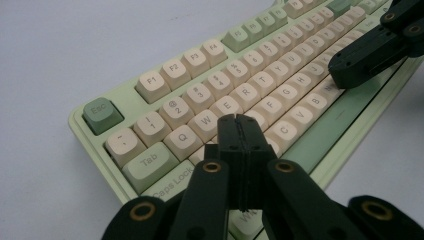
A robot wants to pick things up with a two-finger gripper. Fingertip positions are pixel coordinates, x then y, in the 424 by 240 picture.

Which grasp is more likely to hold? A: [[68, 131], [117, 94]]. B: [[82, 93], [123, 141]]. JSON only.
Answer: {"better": "A", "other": "blocked"}

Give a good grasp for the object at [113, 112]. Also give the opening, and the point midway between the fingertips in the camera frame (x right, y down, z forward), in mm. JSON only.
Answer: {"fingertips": [[69, 131], [132, 100]], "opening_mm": 41, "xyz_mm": [-70, -3, 137]}

